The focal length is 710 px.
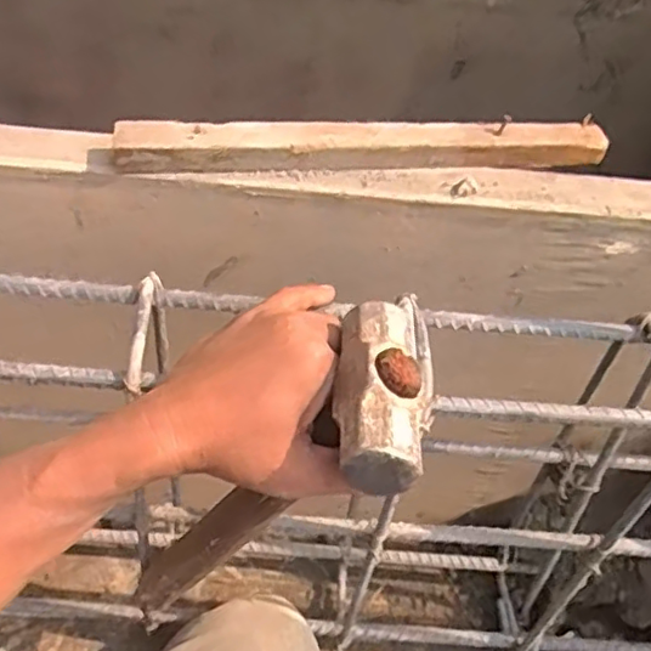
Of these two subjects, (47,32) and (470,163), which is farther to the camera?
(47,32)

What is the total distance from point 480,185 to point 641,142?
0.714 m

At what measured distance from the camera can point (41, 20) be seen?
1019 millimetres

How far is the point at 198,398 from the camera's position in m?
0.362

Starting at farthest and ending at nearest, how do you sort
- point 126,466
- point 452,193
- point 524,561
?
point 524,561 > point 452,193 > point 126,466

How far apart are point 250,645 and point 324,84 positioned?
0.773 metres

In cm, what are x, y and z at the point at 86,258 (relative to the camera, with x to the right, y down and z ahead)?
(-17.4, -4.9, 51.6)

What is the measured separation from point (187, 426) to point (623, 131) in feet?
3.086

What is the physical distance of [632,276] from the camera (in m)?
0.510

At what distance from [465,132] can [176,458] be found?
0.302 meters

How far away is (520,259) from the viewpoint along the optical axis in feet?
1.651

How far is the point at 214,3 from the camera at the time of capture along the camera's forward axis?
953mm

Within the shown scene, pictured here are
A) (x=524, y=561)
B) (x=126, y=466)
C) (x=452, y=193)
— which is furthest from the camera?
(x=524, y=561)

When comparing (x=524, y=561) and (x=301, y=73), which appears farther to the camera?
(x=301, y=73)

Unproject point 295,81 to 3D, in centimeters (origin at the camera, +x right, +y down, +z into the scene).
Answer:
(-4.4, -35.9, 103.0)

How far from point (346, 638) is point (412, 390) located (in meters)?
0.356

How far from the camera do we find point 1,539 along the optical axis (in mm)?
353

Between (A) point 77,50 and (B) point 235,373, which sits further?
(A) point 77,50

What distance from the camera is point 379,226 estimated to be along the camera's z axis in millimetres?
488

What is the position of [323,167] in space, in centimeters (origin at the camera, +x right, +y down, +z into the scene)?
(-0.1, -11.0, 48.5)

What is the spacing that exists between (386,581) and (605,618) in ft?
0.663

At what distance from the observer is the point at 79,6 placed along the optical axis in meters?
0.985

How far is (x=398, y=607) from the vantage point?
2.253 feet
